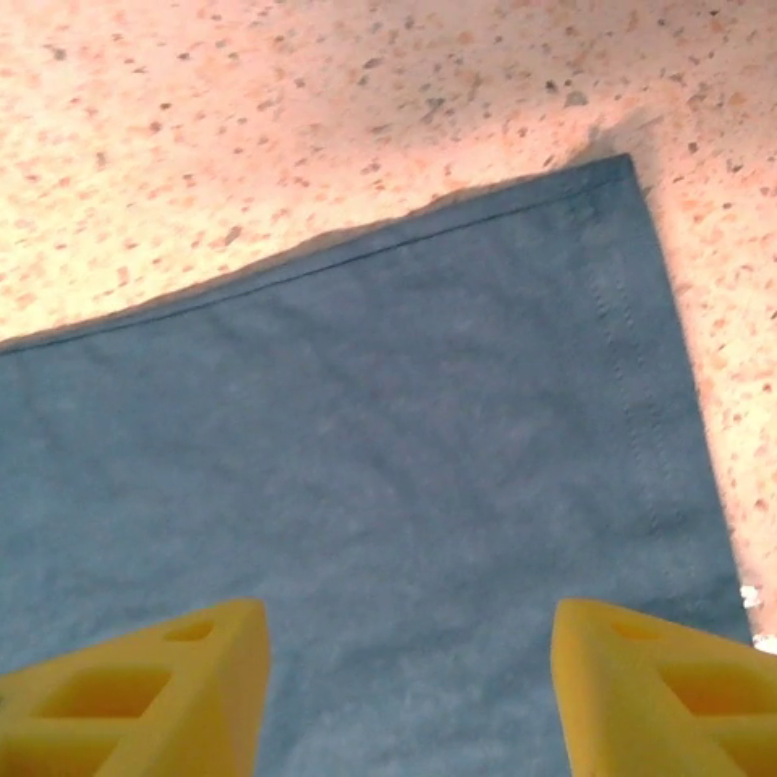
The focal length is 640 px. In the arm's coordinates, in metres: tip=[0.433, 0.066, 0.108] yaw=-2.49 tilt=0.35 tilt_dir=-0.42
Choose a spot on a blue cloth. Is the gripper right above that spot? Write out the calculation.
Blue cloth: pixel (416, 433)
Spot straight below the gripper: (462, 466)
Error right in the image ≈ -0.014 m
Error up in the image ≈ 0.010 m
Image right, in the arm's axes = (cos(yaw), sin(yaw)) = (cos(-2.49), sin(-2.49)) = (-0.795, -0.606)
Image up, in the arm's axes = (-sin(yaw), cos(yaw)) = (0.606, -0.795)
Move = error right · image right + error up · image up = -0.014 · (-0.795, -0.606) + 0.010 · (0.606, -0.795) = (0.017, 0.001) m
Goal = tip + move = (0.433, 0.066) + (0.017, 0.001) = (0.450, 0.067) m
Length of the move = √(0.017² + 0.001²) = 0.017 m
Lined up (within 0.02 m)? 0.017 < 0.02, so yes
